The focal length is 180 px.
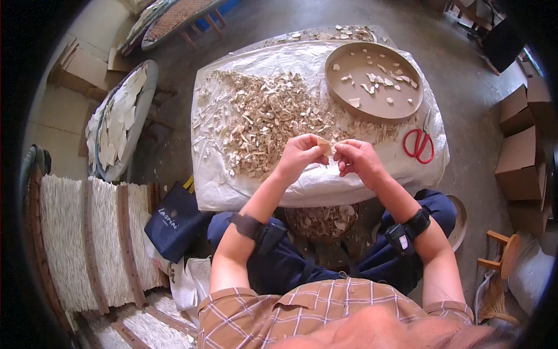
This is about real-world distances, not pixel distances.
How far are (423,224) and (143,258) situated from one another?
1359 millimetres

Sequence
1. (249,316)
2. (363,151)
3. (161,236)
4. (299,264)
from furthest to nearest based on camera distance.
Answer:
(161,236)
(299,264)
(363,151)
(249,316)

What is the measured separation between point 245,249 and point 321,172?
0.859ft

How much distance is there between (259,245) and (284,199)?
0.170 metres

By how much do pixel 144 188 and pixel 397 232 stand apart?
51.18 inches

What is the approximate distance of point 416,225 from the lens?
26.1cm

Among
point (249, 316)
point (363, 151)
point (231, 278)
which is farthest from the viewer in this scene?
point (363, 151)

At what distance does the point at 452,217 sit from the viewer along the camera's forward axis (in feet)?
0.887

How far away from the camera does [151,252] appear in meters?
0.836

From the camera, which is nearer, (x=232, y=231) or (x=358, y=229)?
(x=232, y=231)

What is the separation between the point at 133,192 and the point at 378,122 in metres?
1.299

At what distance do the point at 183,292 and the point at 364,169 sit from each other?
3.163 feet

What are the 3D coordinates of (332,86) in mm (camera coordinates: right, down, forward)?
(117, -283, 447)

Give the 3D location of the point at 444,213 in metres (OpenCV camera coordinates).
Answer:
(0.325, 0.060, 0.273)

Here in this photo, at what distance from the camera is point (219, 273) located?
27.0 centimetres

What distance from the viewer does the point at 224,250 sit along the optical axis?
306 mm

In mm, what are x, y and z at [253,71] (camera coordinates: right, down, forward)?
(-133, -398, 524)

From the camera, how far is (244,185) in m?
0.495

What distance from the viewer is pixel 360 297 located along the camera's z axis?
0.244m

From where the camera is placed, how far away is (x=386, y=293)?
22.9 cm

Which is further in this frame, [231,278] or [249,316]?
[231,278]

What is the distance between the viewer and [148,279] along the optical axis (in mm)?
770
